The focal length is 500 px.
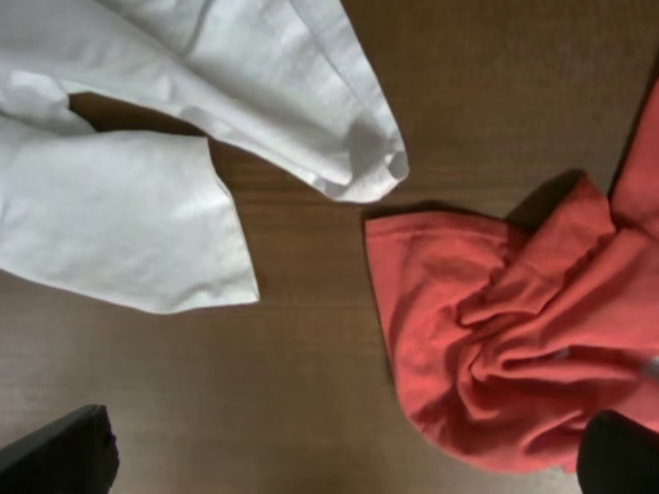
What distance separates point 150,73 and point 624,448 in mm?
337

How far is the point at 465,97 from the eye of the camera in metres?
0.307

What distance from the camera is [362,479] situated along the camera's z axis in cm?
37.9

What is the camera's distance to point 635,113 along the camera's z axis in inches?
11.53

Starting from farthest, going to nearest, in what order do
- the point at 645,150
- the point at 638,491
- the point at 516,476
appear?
the point at 516,476
the point at 645,150
the point at 638,491

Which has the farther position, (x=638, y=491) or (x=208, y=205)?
(x=208, y=205)

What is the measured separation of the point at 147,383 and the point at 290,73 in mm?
257

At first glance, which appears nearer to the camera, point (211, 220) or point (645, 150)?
point (645, 150)

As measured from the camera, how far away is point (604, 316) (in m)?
0.302

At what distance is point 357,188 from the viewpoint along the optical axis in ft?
1.078

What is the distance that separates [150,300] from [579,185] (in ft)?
1.007

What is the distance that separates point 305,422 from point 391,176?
19.5 cm

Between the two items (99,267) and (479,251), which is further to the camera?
(99,267)

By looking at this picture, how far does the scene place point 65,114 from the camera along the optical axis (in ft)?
1.162

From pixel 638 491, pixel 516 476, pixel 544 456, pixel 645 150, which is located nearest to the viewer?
pixel 638 491

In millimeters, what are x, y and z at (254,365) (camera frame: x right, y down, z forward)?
(-55, 88, 373)

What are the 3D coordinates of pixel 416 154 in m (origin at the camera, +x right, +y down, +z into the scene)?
(0.056, -0.059, 0.320)

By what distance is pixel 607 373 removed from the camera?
1.030 feet

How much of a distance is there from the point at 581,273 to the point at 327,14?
0.226 metres

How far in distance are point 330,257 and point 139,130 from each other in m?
0.158

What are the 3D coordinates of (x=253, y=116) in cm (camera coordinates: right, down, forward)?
(-4.9, -8.5, 32.8)

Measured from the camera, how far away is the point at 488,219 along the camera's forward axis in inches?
12.60

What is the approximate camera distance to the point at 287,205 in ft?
1.119
